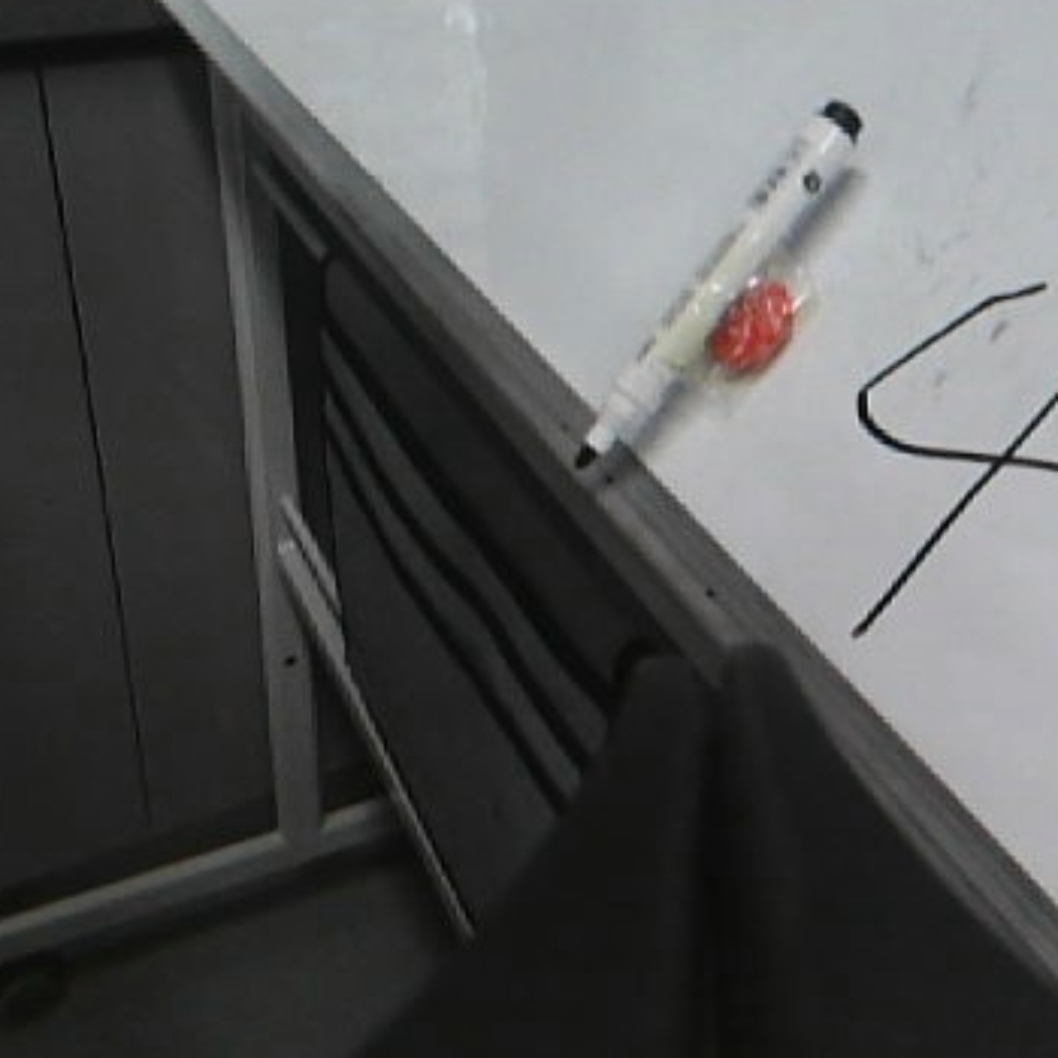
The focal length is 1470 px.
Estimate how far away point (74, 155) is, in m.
1.026
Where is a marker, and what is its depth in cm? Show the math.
Position in the image: (796, 188)
Endpoints: (579, 467), (852, 112)
Size in the image = √((852 - 579)² + (467 - 112)²) = 448 px
Real size ≈ 13.4 cm
Distance from the camera = focal length × real size / size in the image = 1470 × 13.4 / 448 = 44.0 cm
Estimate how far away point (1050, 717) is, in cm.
32.2
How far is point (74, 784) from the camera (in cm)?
124.7
